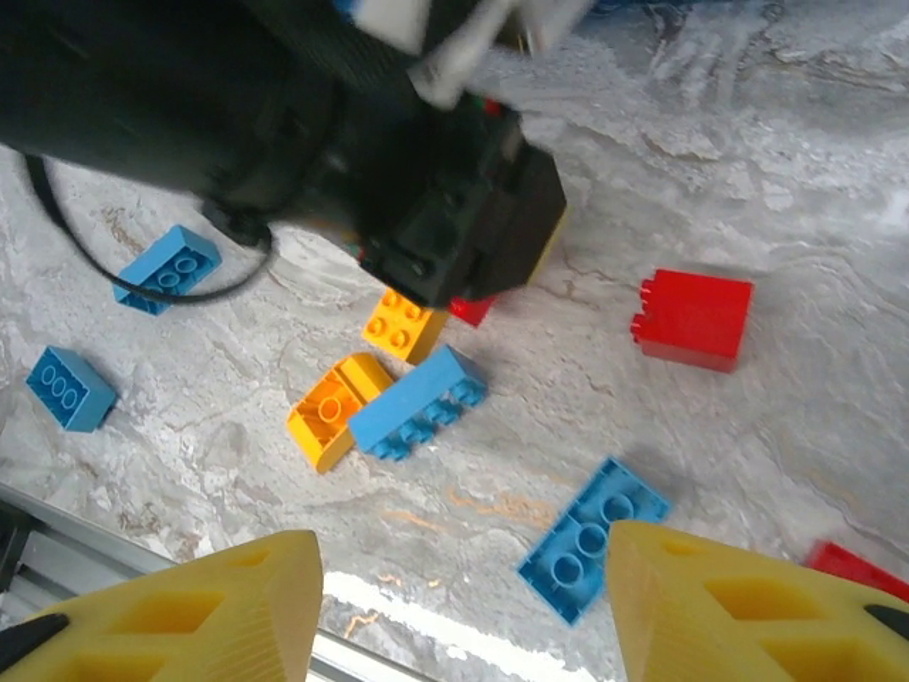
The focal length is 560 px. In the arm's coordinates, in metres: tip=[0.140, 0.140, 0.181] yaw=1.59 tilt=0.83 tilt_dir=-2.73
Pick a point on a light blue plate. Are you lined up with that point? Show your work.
Light blue plate: at (595, 537)
Spot straight below the gripper: (601, 529)
Offset right in the image ~ -0.003 m
Offset up in the image ~ -0.003 m
Image right, in the arm's axes = (cos(yaw), sin(yaw)) = (cos(1.59), sin(1.59)) = (-0.019, 1.000)
Image up, in the arm's axes = (-sin(yaw), cos(yaw)) = (-1.000, -0.019)
Move = offset right * image right + offset up * image up = -0.003 * (-0.019, 1.000) + (-0.003) * (-1.000, -0.019) = (0.003, -0.003) m
Goal = tip + move = (0.140, 0.140) + (0.003, -0.003) = (0.143, 0.137) m
Length of the move = sqrt(0.003**2 + (-0.003)**2) = 0.004 m
Lined up (within 0.02 m)? 0.004 < 0.02, so yes
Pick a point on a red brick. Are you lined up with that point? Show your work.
Red brick: at (695, 320)
Spot straight below the gripper: (601, 529)
Offset right in the image ~ 0.046 m
Offset up in the image ~ 0.080 m
Image right, in the arm's axes = (cos(yaw), sin(yaw)) = (cos(1.59), sin(1.59)) = (-0.019, 1.000)
Image up, in the arm's axes = (-sin(yaw), cos(yaw)) = (-1.000, -0.019)
Move = offset right * image right + offset up * image up = 0.046 * (-0.019, 1.000) + 0.080 * (-1.000, -0.019) = (-0.081, 0.044) m
Goal = tip + move = (0.140, 0.140) + (-0.081, 0.044) = (0.059, 0.184) m
Length of the move = sqrt((-0.081)**2 + 0.044**2) = 0.092 m
Lined up (within 0.02 m)? 0.092 >= 0.02, so no
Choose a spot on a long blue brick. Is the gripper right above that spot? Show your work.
Long blue brick: at (415, 402)
Spot straight below the gripper: (601, 529)
Offset right in the image ~ -0.079 m
Offset up in the image ~ 0.058 m
Image right, in the arm's axes = (cos(yaw), sin(yaw)) = (cos(1.59), sin(1.59)) = (-0.019, 1.000)
Image up, in the arm's axes = (-sin(yaw), cos(yaw)) = (-1.000, -0.019)
Move = offset right * image right + offset up * image up = -0.079 * (-0.019, 1.000) + 0.058 * (-1.000, -0.019) = (-0.056, -0.080) m
Goal = tip + move = (0.140, 0.140) + (-0.056, -0.080) = (0.084, 0.060) m
Length of the move = sqrt((-0.056)**2 + (-0.080)**2) = 0.098 m
Lined up (within 0.02 m)? 0.098 >= 0.02, so no
